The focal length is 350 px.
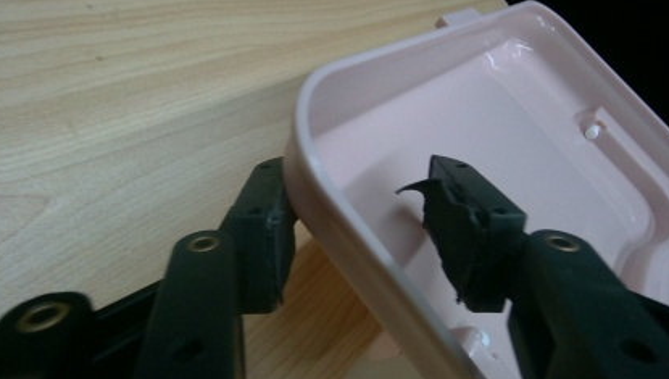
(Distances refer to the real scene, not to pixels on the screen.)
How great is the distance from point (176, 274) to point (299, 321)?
118 millimetres

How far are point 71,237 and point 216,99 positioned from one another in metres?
0.10

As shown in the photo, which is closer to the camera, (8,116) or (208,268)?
(208,268)

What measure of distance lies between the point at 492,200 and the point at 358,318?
128 mm

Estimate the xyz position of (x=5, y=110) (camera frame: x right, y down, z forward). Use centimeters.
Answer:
(-13.1, -3.1, 13.8)

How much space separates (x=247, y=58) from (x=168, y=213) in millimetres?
106

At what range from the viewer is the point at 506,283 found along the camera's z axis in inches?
3.17

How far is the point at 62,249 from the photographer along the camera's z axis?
13.2 centimetres

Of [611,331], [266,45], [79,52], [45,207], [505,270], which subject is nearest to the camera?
[611,331]

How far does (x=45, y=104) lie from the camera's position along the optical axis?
147 mm

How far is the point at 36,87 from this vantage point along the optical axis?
5.78 inches

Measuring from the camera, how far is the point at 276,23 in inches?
9.13

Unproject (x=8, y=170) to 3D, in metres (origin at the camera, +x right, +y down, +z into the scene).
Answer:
(-0.124, -0.007, 0.132)

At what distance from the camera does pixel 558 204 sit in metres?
0.18

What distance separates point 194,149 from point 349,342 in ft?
0.41

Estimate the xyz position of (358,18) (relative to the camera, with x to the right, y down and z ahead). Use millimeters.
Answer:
(19, -137, 280)

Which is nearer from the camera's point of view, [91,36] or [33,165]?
[33,165]

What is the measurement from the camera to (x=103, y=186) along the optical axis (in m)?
0.15

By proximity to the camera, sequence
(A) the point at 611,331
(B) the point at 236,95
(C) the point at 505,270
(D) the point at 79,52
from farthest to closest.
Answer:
(B) the point at 236,95, (D) the point at 79,52, (C) the point at 505,270, (A) the point at 611,331

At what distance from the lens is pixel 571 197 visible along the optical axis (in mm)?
185

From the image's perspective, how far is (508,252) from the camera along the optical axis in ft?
0.25

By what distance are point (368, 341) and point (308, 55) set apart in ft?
0.60

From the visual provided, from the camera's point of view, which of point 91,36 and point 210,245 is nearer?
point 210,245
